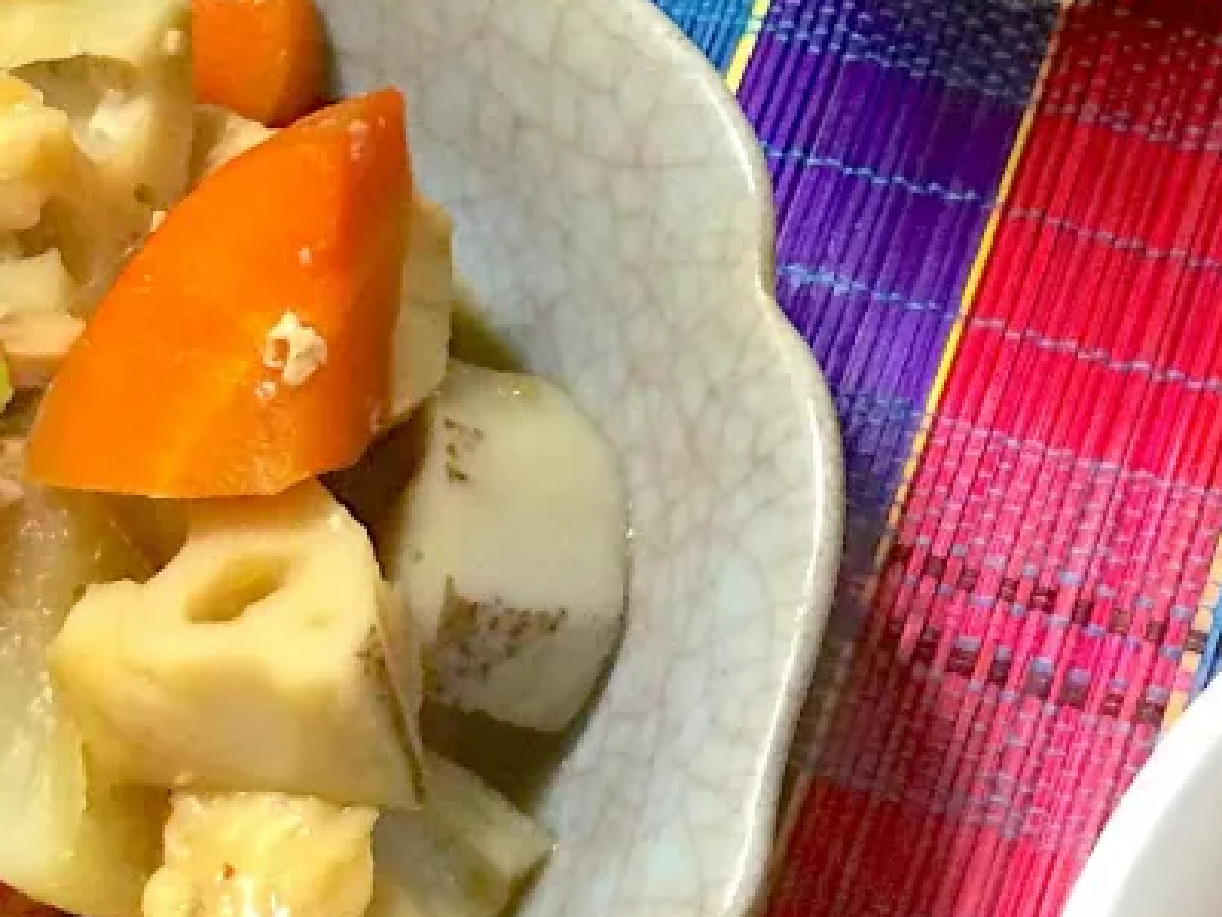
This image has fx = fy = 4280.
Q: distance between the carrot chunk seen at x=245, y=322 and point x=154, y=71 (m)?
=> 0.029 m
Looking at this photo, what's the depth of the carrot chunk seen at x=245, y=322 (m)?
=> 0.311 m
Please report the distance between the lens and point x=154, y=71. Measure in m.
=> 0.331 m
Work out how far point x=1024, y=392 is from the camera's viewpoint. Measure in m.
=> 0.350 m
